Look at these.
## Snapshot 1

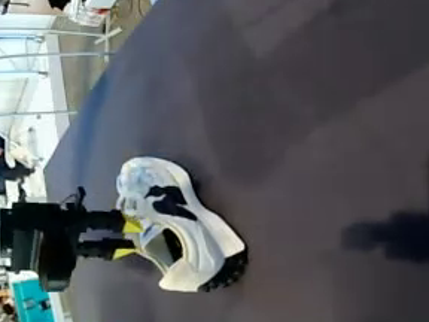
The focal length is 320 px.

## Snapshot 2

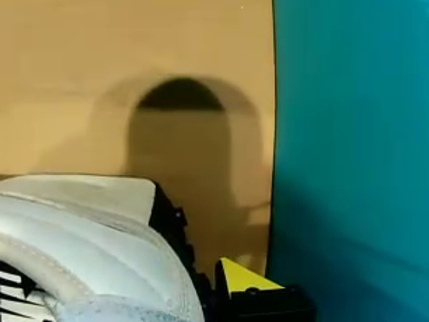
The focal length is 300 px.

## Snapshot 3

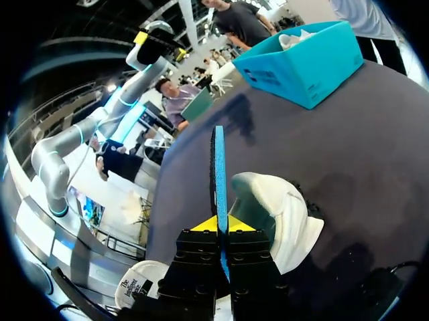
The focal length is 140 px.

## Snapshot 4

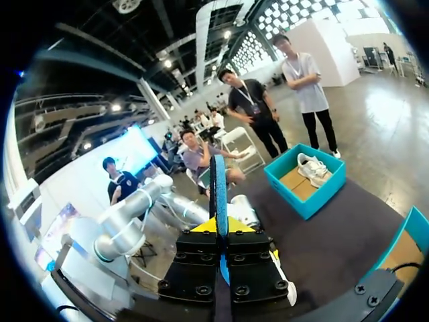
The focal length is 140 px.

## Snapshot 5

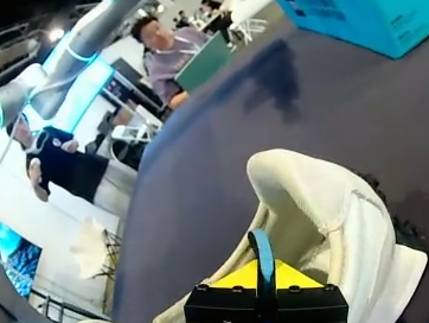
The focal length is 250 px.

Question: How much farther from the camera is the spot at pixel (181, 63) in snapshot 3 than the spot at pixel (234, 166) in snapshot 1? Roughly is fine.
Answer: 449cm

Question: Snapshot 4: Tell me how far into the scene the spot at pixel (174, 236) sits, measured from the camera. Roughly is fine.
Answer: 183cm

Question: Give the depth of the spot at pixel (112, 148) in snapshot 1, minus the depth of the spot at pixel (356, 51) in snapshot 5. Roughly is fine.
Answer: 41cm

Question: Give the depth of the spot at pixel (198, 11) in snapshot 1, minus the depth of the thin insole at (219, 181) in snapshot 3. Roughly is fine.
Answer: 39cm

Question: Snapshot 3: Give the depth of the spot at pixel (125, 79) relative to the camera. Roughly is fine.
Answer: 450cm

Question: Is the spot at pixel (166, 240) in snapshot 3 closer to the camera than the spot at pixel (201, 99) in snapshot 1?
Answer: yes

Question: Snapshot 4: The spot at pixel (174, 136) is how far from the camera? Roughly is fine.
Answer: 435cm

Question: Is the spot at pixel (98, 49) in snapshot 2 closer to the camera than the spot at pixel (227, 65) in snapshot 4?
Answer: yes

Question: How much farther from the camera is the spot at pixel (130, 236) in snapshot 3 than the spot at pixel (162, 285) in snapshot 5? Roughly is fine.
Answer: 188cm

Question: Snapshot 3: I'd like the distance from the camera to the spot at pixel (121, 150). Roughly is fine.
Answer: 145cm

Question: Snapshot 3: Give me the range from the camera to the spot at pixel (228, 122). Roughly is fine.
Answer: 47cm

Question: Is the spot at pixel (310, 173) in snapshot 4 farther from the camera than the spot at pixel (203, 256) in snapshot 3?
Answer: yes

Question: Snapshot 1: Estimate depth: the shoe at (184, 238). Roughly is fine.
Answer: 40cm

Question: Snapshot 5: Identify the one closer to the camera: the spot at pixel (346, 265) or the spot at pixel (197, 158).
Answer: the spot at pixel (346, 265)

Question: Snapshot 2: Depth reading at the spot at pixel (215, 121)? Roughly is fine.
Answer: 15cm

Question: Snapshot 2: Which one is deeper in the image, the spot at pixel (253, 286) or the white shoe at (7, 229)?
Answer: the spot at pixel (253, 286)

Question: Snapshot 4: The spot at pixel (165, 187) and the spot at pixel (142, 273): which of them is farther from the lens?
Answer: the spot at pixel (142, 273)

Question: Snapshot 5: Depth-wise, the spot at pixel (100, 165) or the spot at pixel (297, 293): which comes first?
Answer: the spot at pixel (297, 293)

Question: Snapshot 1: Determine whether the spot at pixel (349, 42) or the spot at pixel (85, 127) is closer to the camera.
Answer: the spot at pixel (349, 42)

